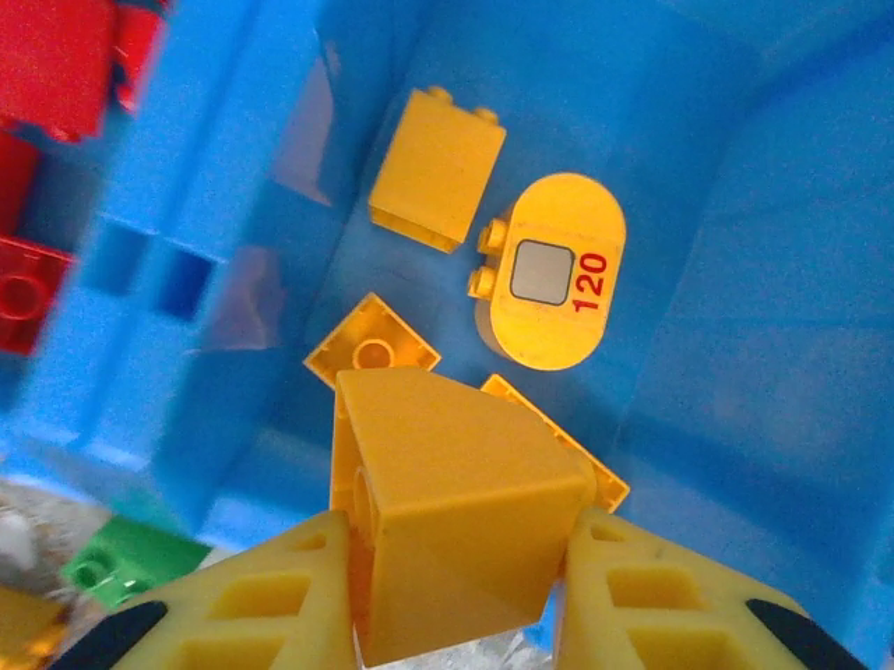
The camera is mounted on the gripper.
Sorting the green brick located at (x=129, y=559) and the glossy yellow brick located at (x=436, y=170) by pixel row counted from the top, smallest first, which ends up first in the list: the glossy yellow brick located at (x=436, y=170) or the green brick located at (x=129, y=559)?
Answer: the glossy yellow brick
In a selfie-style mirrored version of this photo, is the green brick located at (x=129, y=559) on the left side?
Answer: no
If pixel rows were numbered from the bottom of the photo upward, which of the green brick located at (x=129, y=559) or the glossy yellow brick located at (x=436, y=170) would sit on a lower-numbered row?
Answer: the green brick
Where would you grab the green brick located at (x=129, y=559), its left or right side, to pull it out toward the nearest side edge of the image?
Answer: left
